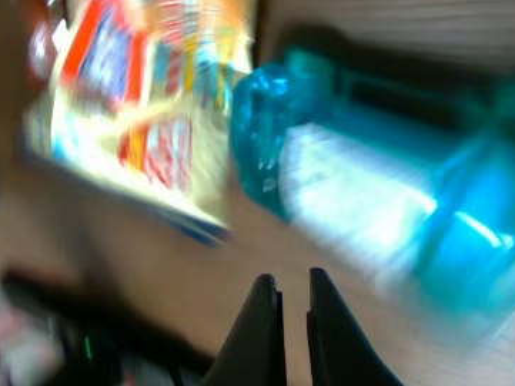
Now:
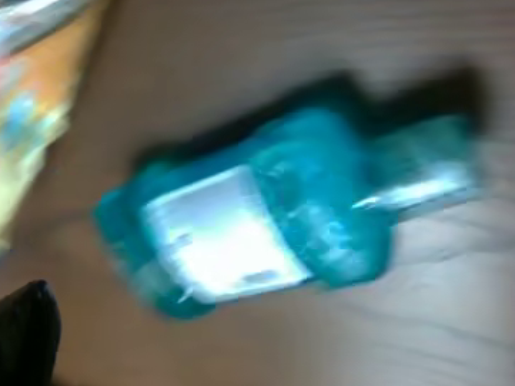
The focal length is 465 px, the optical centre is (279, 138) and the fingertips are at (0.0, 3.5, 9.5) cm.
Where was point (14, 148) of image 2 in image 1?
[213, 95]
